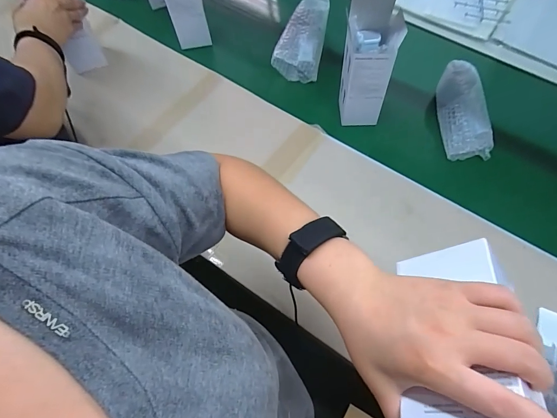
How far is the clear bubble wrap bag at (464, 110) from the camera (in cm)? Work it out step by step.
Opposite edges: (450, 61), (471, 157)
Actual span ≈ 19.1 cm
Apparent span = √((471 - 450)² + (157 - 61)²) = 98 px
Focal length ≈ 330 px
Depth = focal length × actual span / apparent span = 330 × 19.1 / 98 = 64.3 cm
